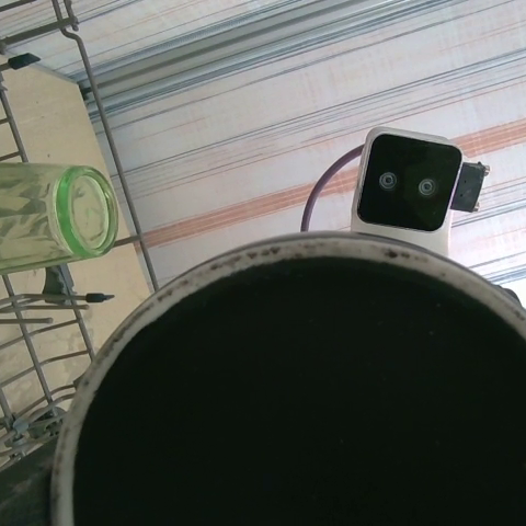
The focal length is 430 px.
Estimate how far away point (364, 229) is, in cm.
20.1
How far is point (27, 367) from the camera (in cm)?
41.3
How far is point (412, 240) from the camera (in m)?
0.20
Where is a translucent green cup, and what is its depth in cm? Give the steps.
Pixel: (41, 214)
Opposite edges: (46, 166), (46, 265)
Apparent size = 265 − 166 = 99 px
Actual size ≈ 6.2 cm
Distance from the camera = focal length × actual size / apparent size = 430 × 6.2 / 99 = 26.9 cm
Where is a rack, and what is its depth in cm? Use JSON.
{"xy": [23, 430], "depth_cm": 35.6}
